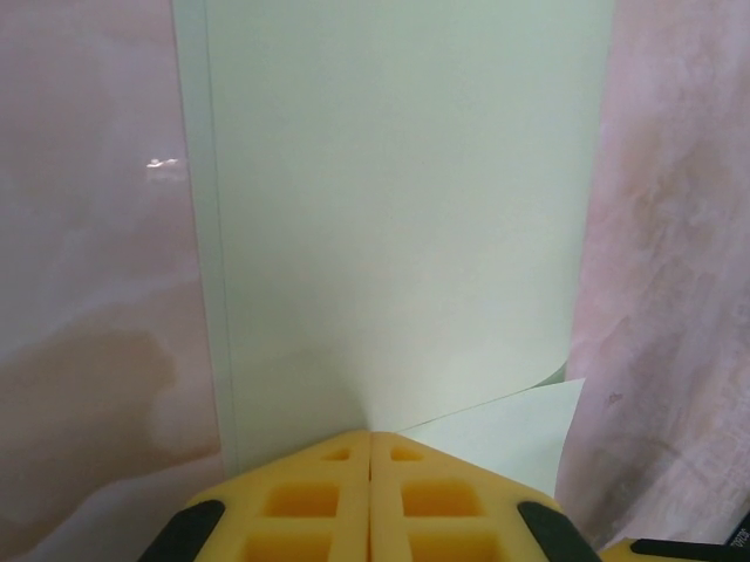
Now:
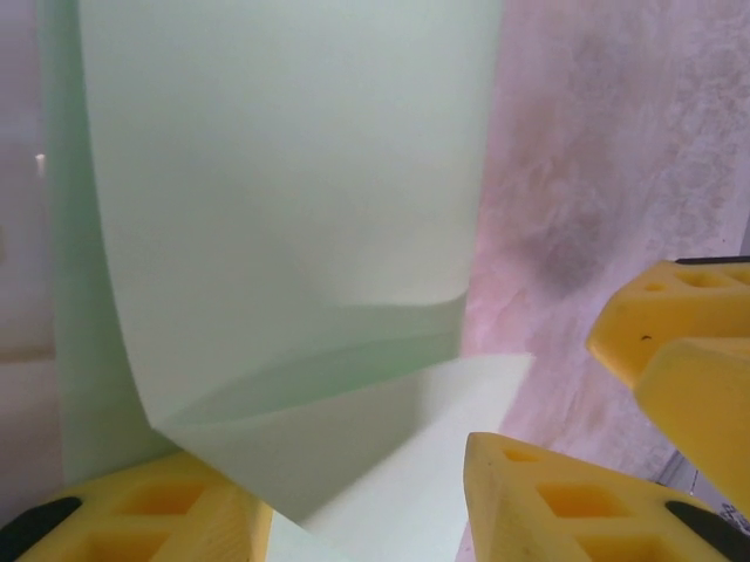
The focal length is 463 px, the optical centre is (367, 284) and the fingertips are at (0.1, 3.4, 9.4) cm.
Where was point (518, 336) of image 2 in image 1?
[622, 361]
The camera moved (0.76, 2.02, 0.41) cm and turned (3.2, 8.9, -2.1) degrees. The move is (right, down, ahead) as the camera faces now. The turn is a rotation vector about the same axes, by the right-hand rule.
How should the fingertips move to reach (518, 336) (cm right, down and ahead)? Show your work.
Same point in image 1: (622, 361)
Lens distortion: small
Corrected for the turn = (622, 361) rotated by (-3.2, -8.9, 2.1) degrees = (534, 389)
Disparity in y = 389 - 336 = 53 px
Pixels from centre = 389 - 284 = 105 px
Depth = (focal length * move down - pixels from centre * move ahead) / disparity = (463 * 2.02 - 105 * 0.41) / 53 = (935.26 - 43.05) / 53 = 892.21 / 53 = 16.8 cm
Right of the camera = (x - centre x) * depth / focal length = (518 - 367) * 16.8 / 463 = 5.5 cm
Down from the camera = (y - centre y) * depth / focal length = (336 - 284) * 16.8 / 463 = 1.9 cm
Offset = (right, down, depth) - fingertips = (5.5, 1.9, 16.8) - (0.1, 3.4, 9.4) = (5.4, -1.5, 7.4) cm
Between the fingers? no
